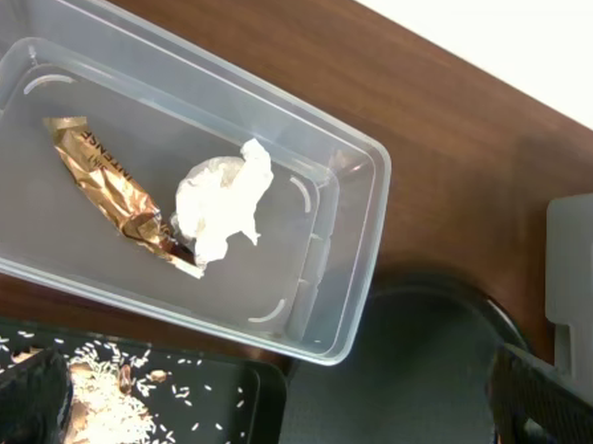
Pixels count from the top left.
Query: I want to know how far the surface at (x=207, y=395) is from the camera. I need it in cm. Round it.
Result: around 37 cm
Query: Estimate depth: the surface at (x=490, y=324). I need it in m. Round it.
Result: around 0.51 m
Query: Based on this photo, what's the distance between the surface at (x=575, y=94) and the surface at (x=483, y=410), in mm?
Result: around 448 mm
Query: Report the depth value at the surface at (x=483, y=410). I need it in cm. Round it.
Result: around 50 cm
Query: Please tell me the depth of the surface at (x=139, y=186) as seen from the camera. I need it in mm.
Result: around 373 mm
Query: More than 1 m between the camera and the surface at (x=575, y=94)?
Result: no
